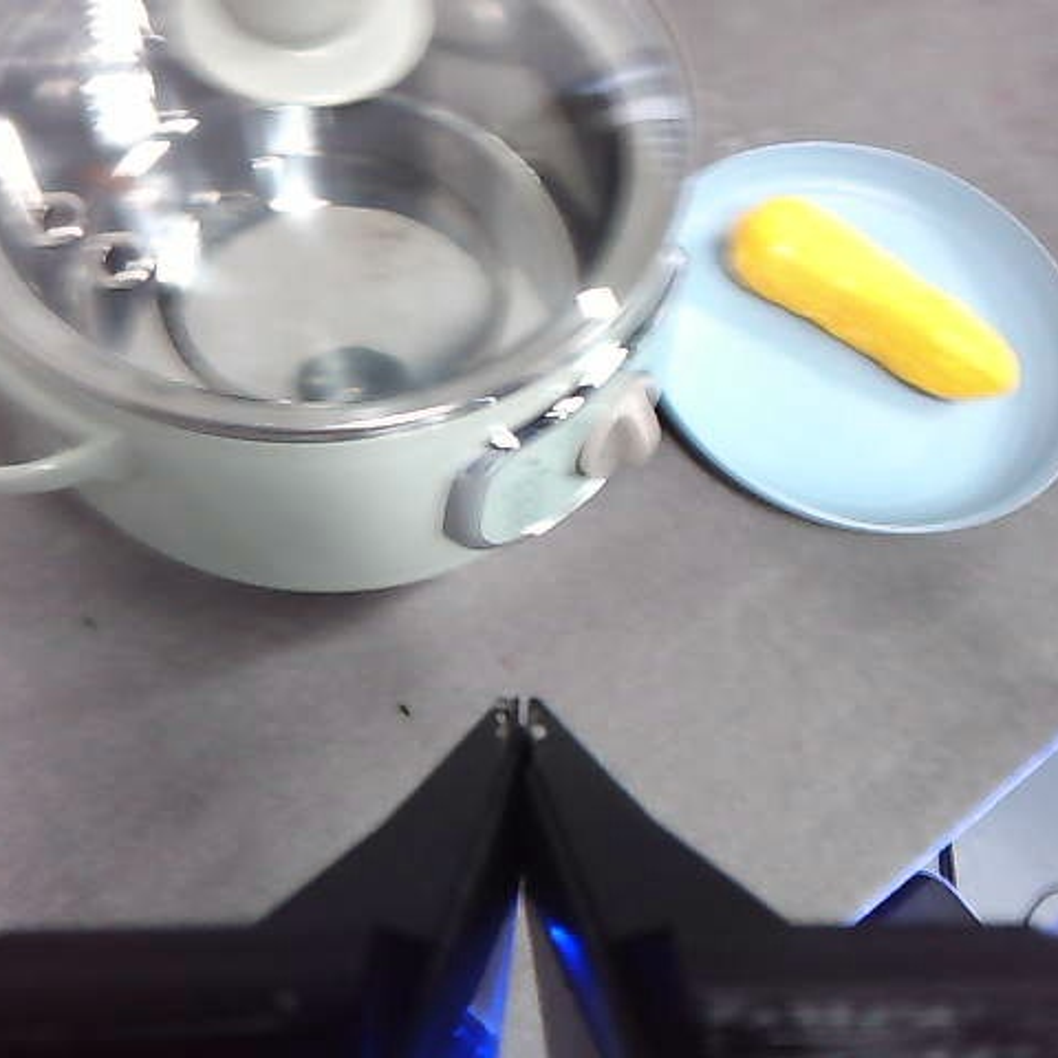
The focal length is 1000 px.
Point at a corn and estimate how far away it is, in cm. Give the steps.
Pixel: (871, 298)
Opposite edges: (736, 219), (1016, 386)
Size in the image = √((1016 - 736)² + (386 - 219)²) = 326 px
Physical size ≈ 13.9 cm
Depth = focal length · physical size / size in the image = 1000 · 13.9 / 326 = 42.6 cm
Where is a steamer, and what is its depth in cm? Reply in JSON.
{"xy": [329, 497], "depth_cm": 29.3}
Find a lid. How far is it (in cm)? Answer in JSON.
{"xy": [294, 210], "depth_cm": 41.2}
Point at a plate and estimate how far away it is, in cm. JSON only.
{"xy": [834, 441], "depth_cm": 42.9}
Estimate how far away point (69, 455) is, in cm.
28.0
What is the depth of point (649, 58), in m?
0.338
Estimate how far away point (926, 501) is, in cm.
41.9
